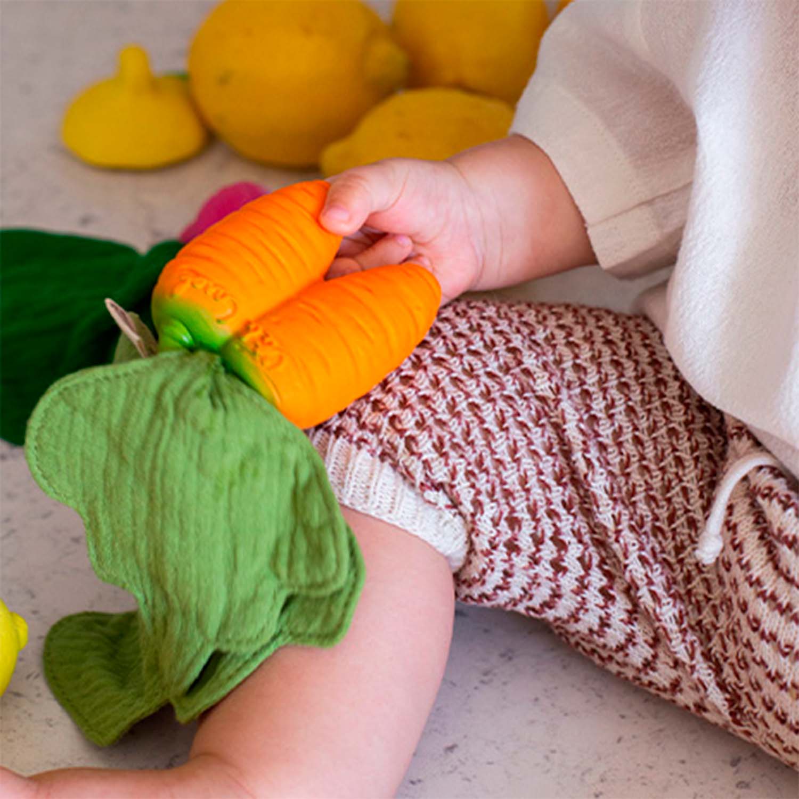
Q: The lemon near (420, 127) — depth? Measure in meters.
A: I'd say 0.759 meters.
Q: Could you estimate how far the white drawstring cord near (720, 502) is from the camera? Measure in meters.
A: 0.549 meters or so.
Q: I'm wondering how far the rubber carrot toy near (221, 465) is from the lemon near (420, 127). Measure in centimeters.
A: It's about 29.4 centimeters.
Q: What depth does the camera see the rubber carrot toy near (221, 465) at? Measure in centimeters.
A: About 50.4 centimeters.
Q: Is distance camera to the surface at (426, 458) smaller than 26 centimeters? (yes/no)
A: No
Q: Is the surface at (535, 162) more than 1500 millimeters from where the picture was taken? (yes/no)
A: No
